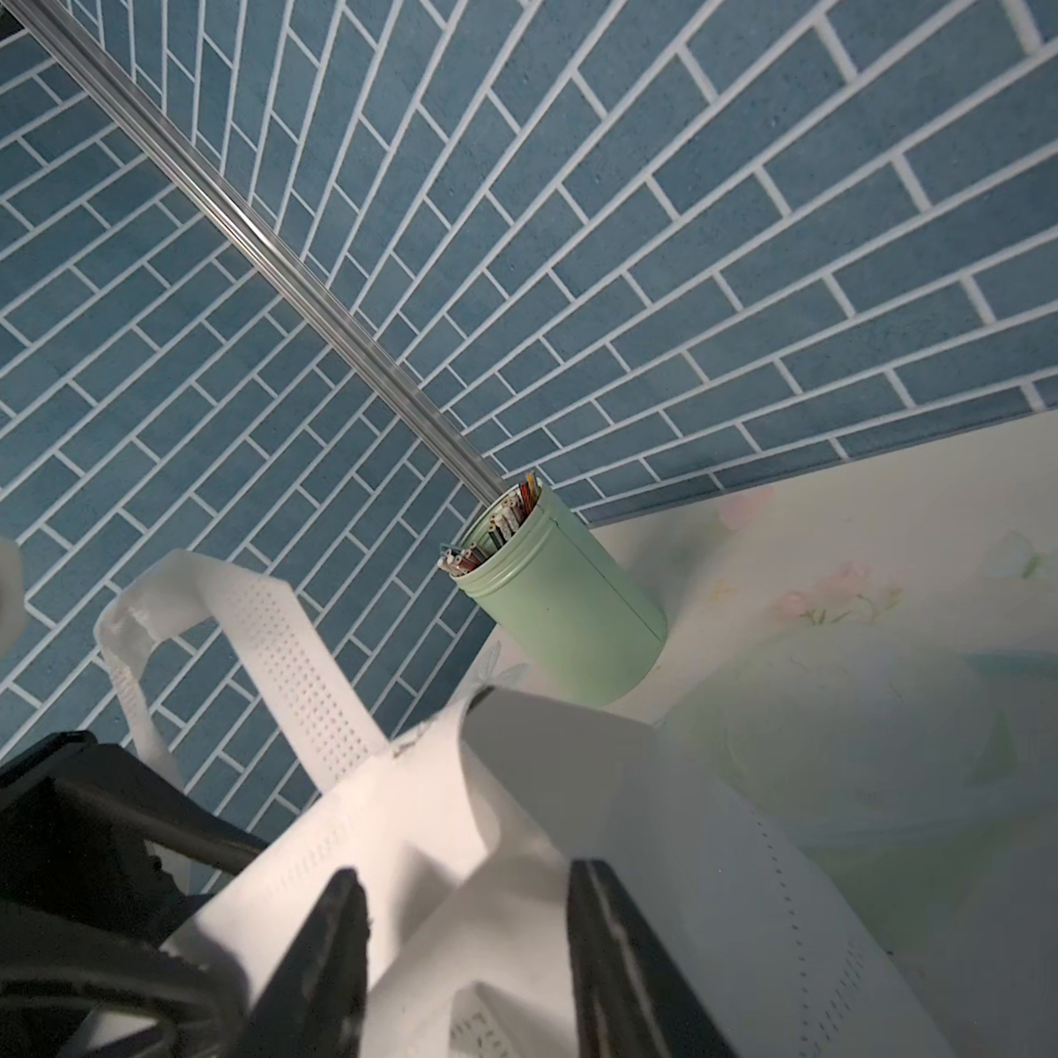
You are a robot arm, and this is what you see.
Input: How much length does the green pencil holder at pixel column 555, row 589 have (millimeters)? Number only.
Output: 158
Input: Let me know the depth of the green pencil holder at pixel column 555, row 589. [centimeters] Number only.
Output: 46.2
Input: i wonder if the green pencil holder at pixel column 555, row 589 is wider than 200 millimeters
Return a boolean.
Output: False
